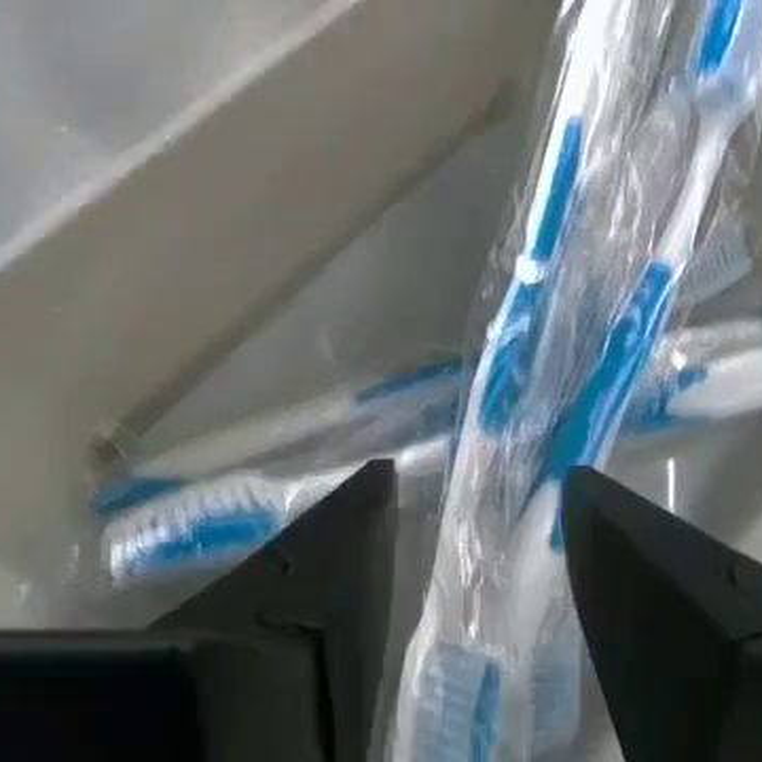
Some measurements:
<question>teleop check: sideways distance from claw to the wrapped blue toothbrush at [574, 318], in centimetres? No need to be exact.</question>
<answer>2 centimetres to the right</answer>
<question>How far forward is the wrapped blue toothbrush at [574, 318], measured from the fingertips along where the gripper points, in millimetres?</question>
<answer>30 millimetres</answer>
